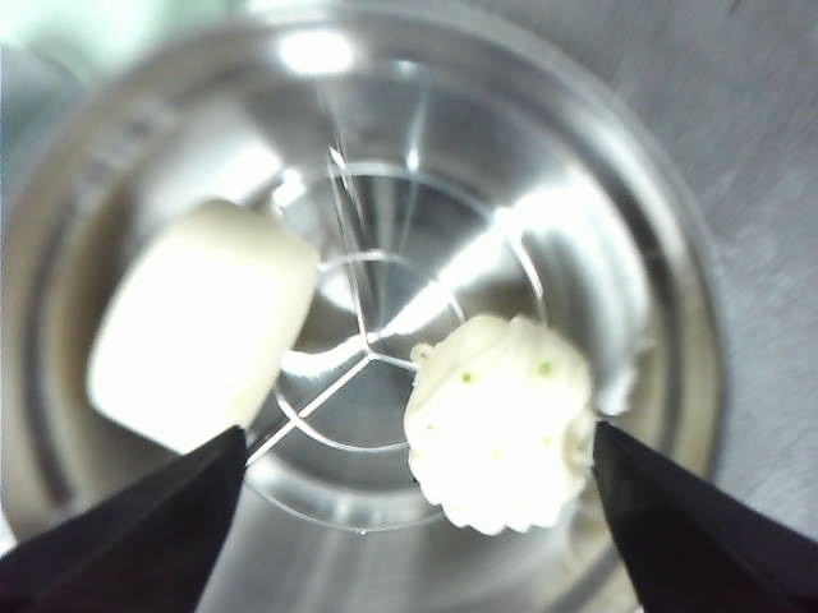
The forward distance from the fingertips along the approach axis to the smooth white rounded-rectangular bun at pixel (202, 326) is 0.01 meters.
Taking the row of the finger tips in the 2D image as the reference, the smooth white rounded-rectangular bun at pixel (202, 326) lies above it.
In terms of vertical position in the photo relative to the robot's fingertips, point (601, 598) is further down.
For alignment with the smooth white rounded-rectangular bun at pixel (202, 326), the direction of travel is left.
